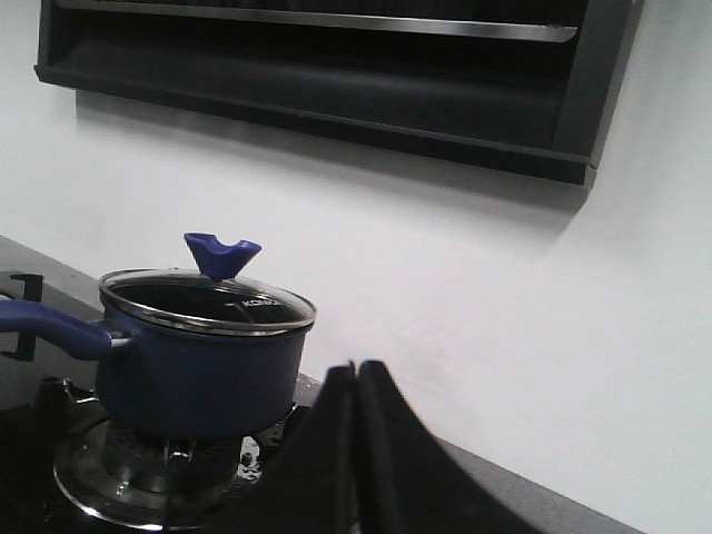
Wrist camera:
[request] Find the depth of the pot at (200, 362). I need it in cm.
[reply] 37.3
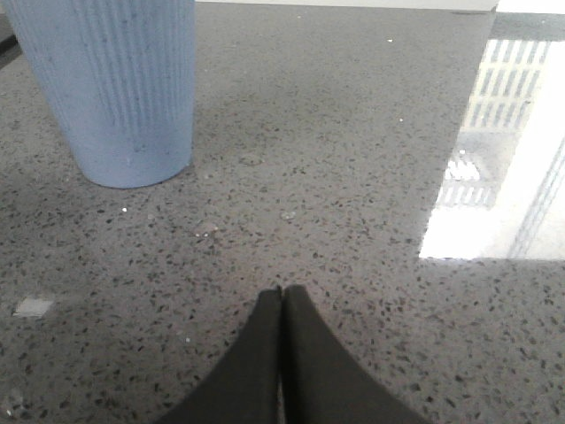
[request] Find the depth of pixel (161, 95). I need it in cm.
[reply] 18.3
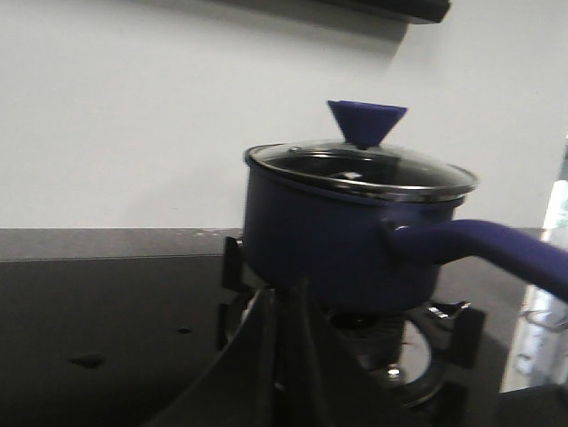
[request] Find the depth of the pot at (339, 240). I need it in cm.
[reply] 28.7
